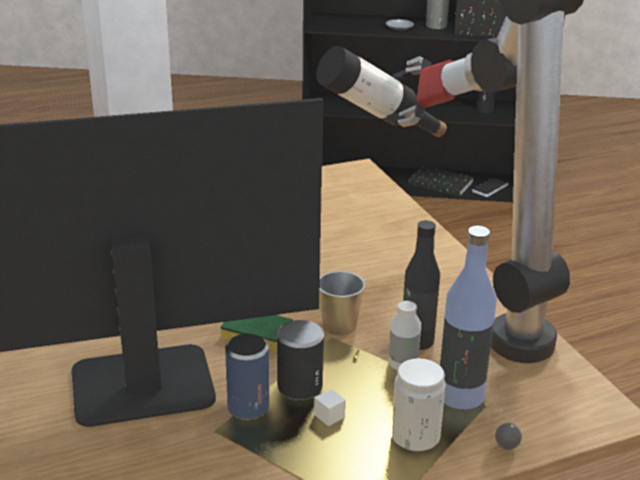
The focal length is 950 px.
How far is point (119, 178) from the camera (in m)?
1.353
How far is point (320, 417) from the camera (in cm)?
147.1
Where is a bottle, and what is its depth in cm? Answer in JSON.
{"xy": [370, 87], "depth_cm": 171.2}
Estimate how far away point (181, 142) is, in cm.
135.1
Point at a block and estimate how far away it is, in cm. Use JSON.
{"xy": [330, 407], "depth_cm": 144.6}
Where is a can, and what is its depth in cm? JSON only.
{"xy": [247, 376], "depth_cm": 142.3}
